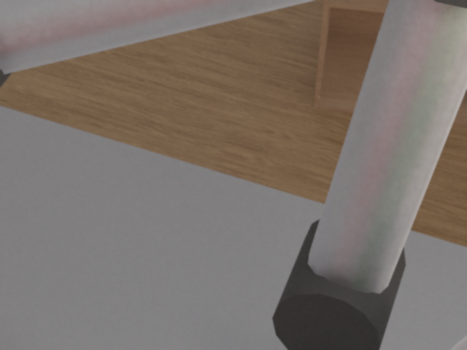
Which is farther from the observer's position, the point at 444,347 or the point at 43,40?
the point at 444,347

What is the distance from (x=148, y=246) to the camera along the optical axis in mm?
1169

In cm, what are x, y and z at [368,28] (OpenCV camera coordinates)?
(30.6, -33.0, 266.7)

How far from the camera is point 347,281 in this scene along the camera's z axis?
85.9cm

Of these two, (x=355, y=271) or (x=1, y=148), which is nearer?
(x=355, y=271)

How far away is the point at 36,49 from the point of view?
2.647 ft

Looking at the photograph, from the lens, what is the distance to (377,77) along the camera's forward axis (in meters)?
0.745

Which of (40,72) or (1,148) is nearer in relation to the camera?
(1,148)

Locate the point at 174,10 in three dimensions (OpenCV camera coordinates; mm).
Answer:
(-38, -104, 748)

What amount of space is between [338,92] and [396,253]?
168.8 cm

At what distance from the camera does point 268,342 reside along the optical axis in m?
1.084

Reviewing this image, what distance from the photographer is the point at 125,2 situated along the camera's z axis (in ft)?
2.486

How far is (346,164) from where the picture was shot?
0.805 m

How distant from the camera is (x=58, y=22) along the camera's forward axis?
786 millimetres

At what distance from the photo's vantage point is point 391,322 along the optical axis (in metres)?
1.107

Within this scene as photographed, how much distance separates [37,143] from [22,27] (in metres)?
0.489

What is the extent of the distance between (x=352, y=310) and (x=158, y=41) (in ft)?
6.070

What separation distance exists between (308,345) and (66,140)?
1.583 ft

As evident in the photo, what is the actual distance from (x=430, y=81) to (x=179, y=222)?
0.514 metres

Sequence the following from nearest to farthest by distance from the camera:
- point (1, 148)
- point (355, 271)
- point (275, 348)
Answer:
point (355, 271), point (275, 348), point (1, 148)

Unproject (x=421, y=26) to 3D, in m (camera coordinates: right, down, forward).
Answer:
(0.111, -0.088, 0.700)

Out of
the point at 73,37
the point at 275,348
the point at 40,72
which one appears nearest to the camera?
the point at 73,37

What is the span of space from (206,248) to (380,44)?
1.559 ft
